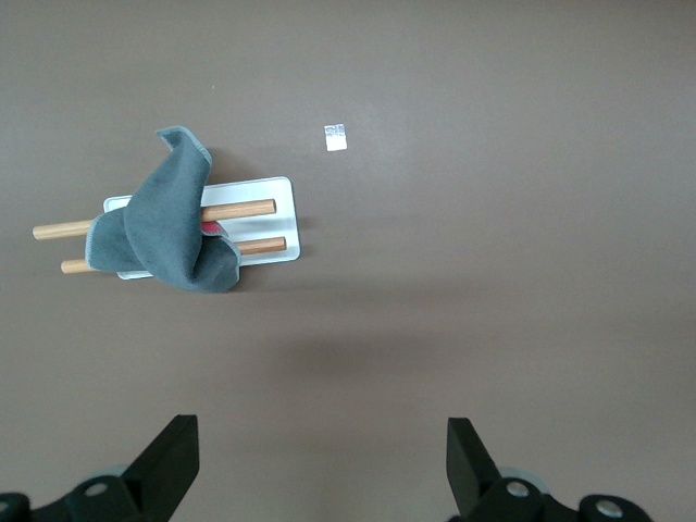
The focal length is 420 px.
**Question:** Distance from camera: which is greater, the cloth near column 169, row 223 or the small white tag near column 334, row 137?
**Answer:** small white tag

